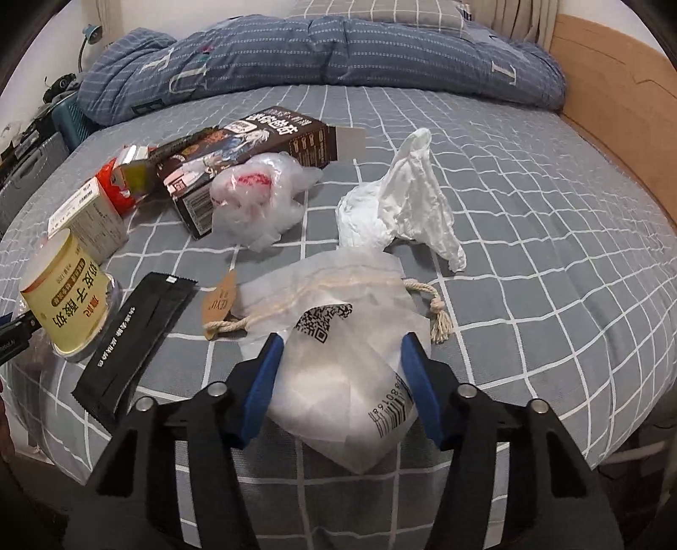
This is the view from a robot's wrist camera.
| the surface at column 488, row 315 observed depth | 0.148 meters |
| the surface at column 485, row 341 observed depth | 0.136 meters |
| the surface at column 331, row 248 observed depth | 0.178 meters |
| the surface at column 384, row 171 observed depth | 0.246 meters |
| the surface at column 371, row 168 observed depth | 0.247 meters |
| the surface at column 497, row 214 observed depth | 0.216 meters |
